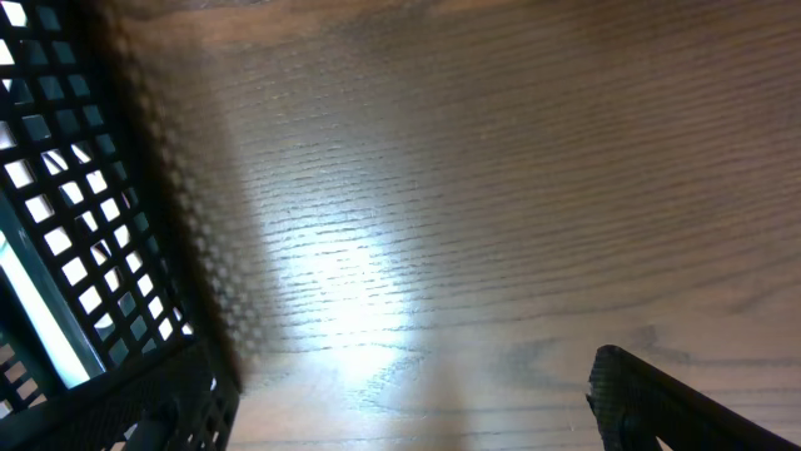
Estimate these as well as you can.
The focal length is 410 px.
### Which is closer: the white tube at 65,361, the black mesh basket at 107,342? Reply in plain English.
When the white tube at 65,361 and the black mesh basket at 107,342 are compared by distance to the camera, the closer is the black mesh basket.

